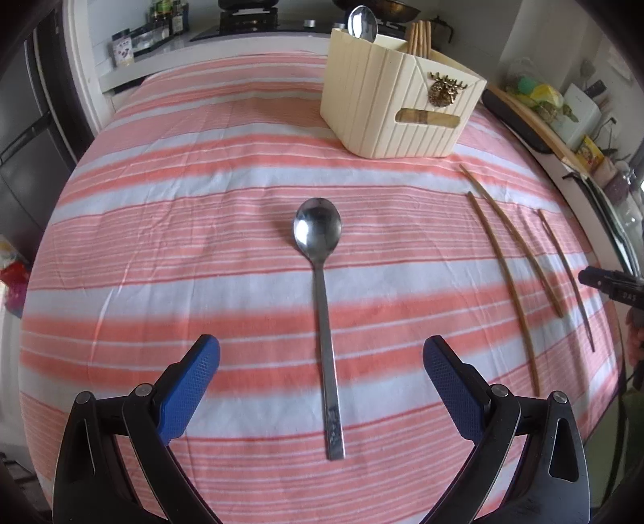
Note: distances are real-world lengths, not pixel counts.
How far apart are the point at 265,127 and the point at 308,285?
19.8 centimetres

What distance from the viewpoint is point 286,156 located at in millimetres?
230

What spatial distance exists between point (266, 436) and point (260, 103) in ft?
1.202

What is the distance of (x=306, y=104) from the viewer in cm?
29.3

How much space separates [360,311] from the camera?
165 millimetres

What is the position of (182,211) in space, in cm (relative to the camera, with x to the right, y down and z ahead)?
(-11.7, -4.7, 18.5)

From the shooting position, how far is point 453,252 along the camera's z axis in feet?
0.657

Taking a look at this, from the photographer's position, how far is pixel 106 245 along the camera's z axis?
160 millimetres

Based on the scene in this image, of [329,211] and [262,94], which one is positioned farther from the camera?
[262,94]

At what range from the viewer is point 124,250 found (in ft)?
0.527

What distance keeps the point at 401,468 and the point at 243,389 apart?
0.375 feet

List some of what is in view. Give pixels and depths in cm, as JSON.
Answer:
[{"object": "steel spoon", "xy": [321, 282], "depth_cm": 17.2}]

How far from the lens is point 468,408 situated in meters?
0.063

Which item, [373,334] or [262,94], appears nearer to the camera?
[373,334]

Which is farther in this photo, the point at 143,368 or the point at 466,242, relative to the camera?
the point at 466,242

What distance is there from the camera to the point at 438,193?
236mm

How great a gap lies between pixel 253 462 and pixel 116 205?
0.249 m

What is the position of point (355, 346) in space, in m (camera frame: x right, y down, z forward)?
(0.023, 0.051, 0.154)
